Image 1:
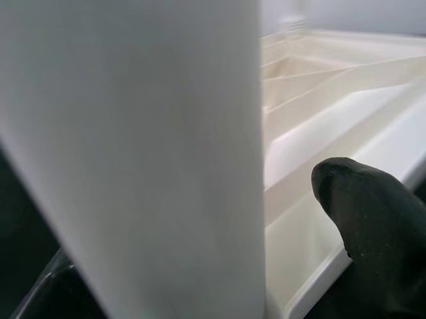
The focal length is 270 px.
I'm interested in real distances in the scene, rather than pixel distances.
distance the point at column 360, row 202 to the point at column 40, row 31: 11.2 centimetres.
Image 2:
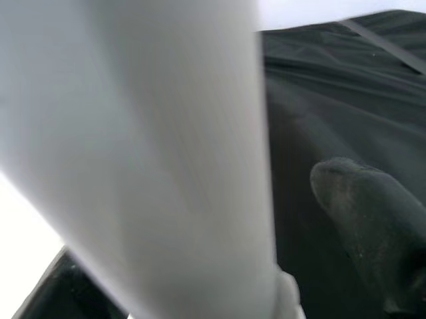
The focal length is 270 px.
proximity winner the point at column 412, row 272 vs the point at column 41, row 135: The point at column 412, row 272.
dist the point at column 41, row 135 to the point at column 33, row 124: 0.8 centimetres.
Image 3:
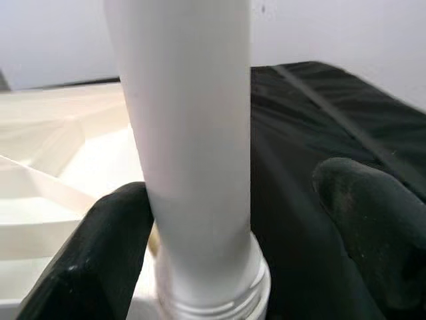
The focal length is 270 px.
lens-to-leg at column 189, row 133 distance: 7.0 centimetres.
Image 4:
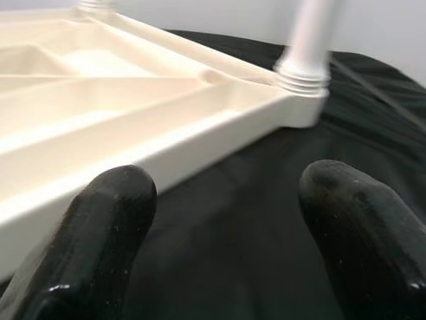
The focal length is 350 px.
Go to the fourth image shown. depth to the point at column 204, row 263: 18.8 centimetres.
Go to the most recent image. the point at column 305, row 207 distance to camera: 9.8 centimetres.
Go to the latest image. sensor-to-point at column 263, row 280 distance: 18.4 centimetres.
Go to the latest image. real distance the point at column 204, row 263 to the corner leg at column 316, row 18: 21.8 centimetres.
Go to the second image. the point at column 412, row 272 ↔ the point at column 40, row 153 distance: 13.5 centimetres.
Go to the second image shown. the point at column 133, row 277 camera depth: 6.6 centimetres.
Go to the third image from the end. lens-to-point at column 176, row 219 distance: 7.8 centimetres.
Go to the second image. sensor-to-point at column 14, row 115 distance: 12.5 centimetres.
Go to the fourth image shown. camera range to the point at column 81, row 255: 6.0 centimetres.
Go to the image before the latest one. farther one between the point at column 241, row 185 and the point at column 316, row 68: The point at column 316, row 68.
